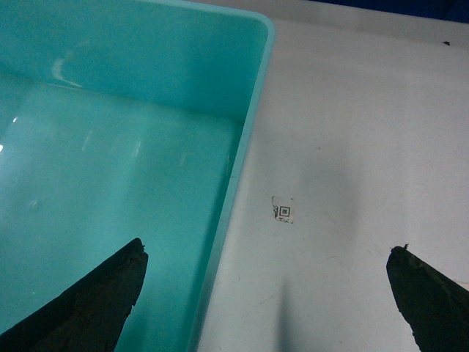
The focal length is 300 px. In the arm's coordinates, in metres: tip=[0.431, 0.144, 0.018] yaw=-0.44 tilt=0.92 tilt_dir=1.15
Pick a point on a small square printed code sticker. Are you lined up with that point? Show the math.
Small square printed code sticker: pixel (283, 211)
Going straight down, the gripper lands at: (257, 276)
Offset right in the picture ≈ 0.019 m
Offset up in the picture ≈ 0.048 m
Picture right, in the arm's axes = (cos(yaw), sin(yaw)) = (cos(-0.44), sin(-0.44)) = (0.905, -0.426)
Picture up, in the arm's axes = (-sin(yaw), cos(yaw)) = (0.426, 0.905)
Move = offset right · picture right + offset up · picture up = 0.019 · (0.905, -0.426) + 0.048 · (0.426, 0.905) = (0.038, 0.035) m
Goal = tip + move = (0.431, 0.144) + (0.038, 0.035) = (0.469, 0.179) m
Distance to move = √(0.038² + 0.035²) = 0.052 m
Lined up (within 0.02 m)? 0.052 ≥ 0.02, so no
